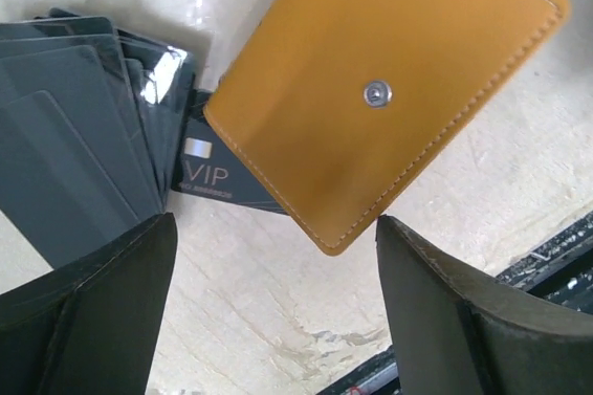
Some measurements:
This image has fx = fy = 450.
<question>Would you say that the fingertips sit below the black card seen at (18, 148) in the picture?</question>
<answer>Yes</answer>
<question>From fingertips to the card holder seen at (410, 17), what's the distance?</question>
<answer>76 mm</answer>
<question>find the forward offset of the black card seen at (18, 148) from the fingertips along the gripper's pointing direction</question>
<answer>37 mm</answer>
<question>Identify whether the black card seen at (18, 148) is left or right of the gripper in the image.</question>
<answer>Left</answer>
